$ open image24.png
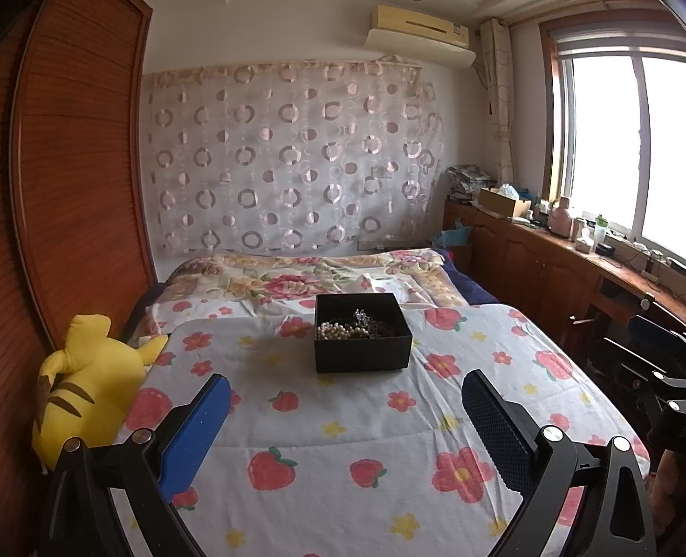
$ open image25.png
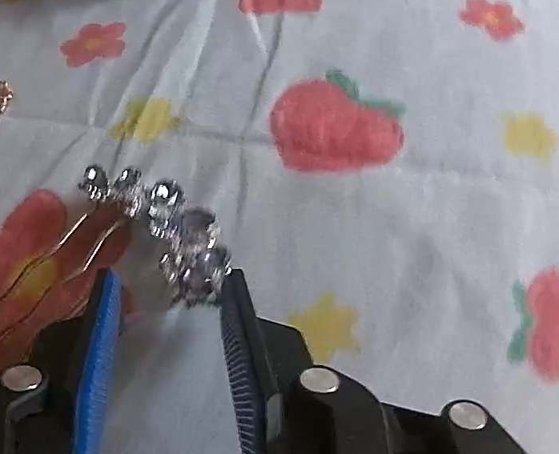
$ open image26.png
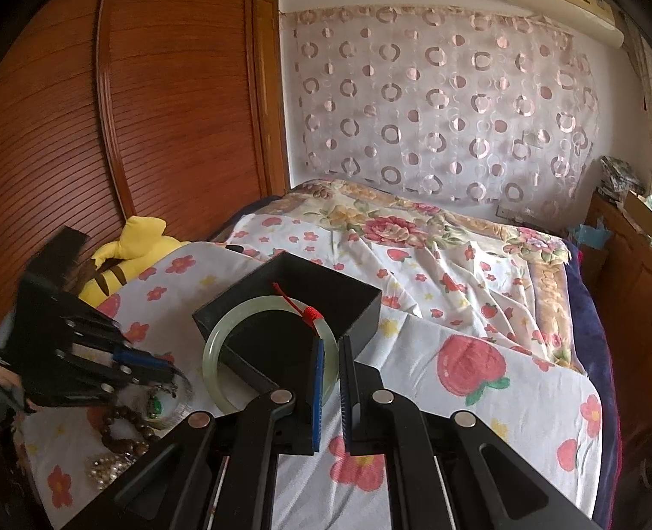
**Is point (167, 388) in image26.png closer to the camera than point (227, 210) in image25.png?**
No

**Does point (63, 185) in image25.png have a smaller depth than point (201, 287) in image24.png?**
Yes

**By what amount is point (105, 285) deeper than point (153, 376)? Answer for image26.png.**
0.32 metres

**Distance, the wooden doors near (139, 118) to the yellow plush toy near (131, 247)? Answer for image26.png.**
0.45 metres

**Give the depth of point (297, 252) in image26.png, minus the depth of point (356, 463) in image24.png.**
0.64 metres

